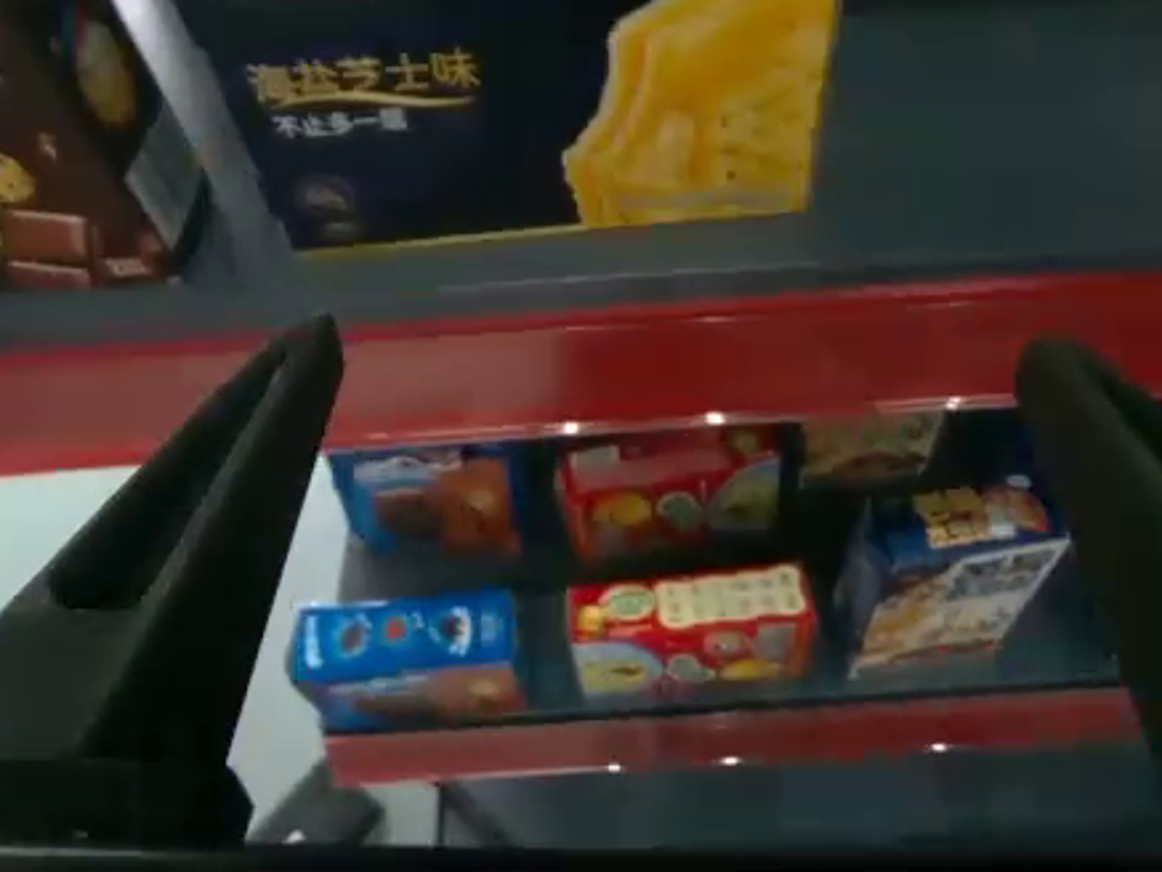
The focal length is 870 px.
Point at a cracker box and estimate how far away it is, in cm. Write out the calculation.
Location: (676, 634)
Endpoints: (573, 646), (814, 619)
Apparent span = sqrt((814 - 573)^2 + (646 - 619)^2) = 243 px
True span ≈ 13.2 cm
Distance = focal length * true span / apparent span = 870 * 13.2 / 243 = 47.3 cm
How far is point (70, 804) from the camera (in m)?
0.064
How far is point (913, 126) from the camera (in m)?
0.236
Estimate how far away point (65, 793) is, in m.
0.064
